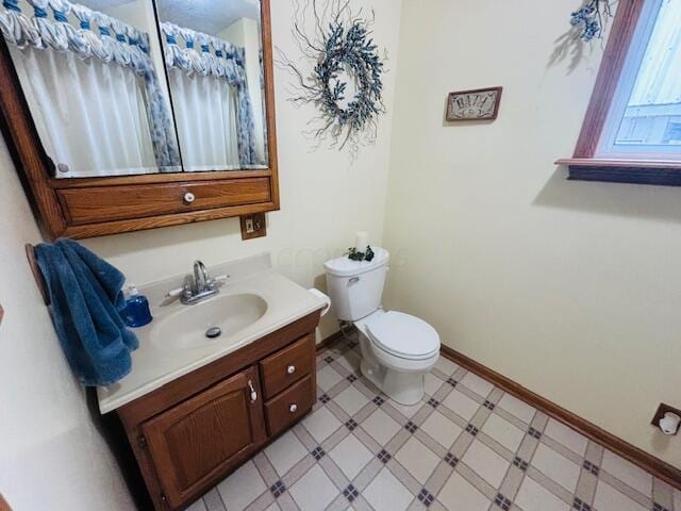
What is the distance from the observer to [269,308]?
45.3 inches

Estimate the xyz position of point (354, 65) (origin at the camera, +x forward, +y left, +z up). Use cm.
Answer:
(145, -7, 95)

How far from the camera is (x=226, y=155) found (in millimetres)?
1120

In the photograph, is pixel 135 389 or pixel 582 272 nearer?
pixel 135 389

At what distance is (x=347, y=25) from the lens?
1378mm

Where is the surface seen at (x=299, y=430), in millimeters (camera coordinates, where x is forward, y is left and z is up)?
(1455, 206, -882)

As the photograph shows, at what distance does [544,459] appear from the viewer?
134cm

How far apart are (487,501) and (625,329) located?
0.93 meters

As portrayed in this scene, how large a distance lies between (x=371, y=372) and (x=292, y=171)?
1.25 metres

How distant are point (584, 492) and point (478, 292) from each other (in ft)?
3.07

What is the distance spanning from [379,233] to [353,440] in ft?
4.11

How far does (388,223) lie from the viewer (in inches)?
79.3

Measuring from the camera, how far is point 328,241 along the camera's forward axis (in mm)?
1729

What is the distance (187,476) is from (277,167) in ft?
4.00

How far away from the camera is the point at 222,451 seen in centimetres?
111

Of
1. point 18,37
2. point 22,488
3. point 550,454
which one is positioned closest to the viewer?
point 22,488

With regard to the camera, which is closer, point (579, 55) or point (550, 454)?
point (579, 55)

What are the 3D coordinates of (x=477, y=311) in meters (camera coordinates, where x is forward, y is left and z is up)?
(1.71, -0.81, -0.33)

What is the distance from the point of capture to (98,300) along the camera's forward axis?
71cm

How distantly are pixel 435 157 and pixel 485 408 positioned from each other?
143 cm

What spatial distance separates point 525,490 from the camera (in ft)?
4.00

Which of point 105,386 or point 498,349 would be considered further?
point 498,349

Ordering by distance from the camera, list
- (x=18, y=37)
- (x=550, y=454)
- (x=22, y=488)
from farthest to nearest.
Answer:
(x=550, y=454), (x=18, y=37), (x=22, y=488)
